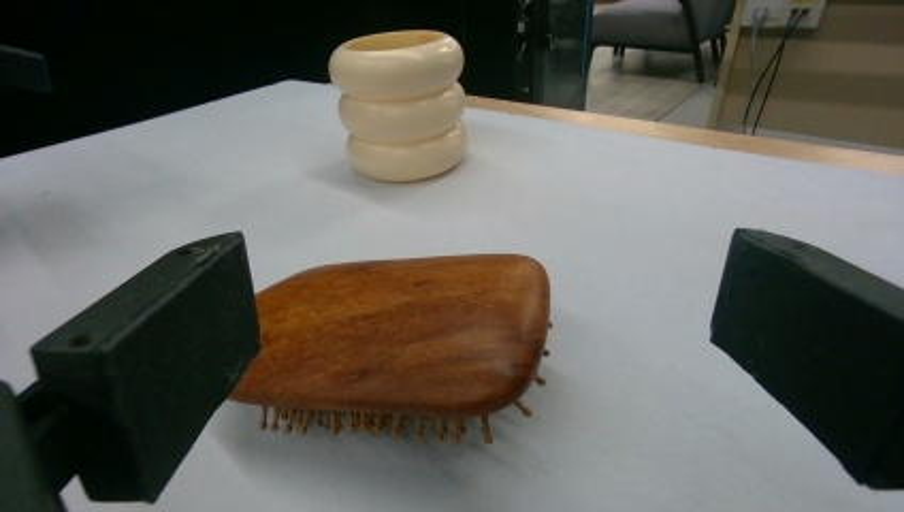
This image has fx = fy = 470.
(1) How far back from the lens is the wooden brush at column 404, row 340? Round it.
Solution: 16 centimetres.
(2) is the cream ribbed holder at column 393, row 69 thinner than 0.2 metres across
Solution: Yes.
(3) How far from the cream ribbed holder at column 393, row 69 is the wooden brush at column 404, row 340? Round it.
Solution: 23 centimetres.
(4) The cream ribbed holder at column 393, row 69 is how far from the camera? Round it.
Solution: 32 centimetres.
